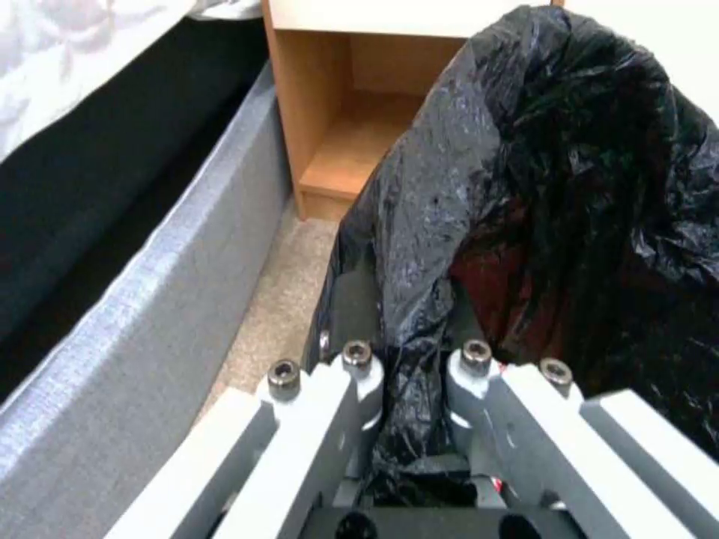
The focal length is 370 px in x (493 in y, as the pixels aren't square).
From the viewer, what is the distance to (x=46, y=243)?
33.8 cm

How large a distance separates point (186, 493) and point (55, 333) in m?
0.40

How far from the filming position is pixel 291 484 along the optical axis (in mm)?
63

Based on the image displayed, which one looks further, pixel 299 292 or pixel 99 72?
pixel 299 292

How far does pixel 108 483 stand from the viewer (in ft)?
1.28

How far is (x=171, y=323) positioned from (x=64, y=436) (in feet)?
0.43

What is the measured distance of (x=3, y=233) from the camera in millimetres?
306

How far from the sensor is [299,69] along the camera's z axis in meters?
0.62

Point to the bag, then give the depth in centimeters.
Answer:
[416,419], 9.1 centimeters

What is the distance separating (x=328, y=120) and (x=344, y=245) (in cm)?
66.1

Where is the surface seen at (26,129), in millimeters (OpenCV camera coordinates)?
(-273, -85, 295)

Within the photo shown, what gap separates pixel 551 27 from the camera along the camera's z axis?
12.3 cm

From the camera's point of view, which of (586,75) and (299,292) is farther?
(299,292)

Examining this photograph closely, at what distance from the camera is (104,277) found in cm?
39.4

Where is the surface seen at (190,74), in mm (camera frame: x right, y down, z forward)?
(-223, -192, 479)

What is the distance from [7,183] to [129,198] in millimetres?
115

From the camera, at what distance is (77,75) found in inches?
12.46

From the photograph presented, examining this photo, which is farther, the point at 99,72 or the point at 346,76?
the point at 346,76
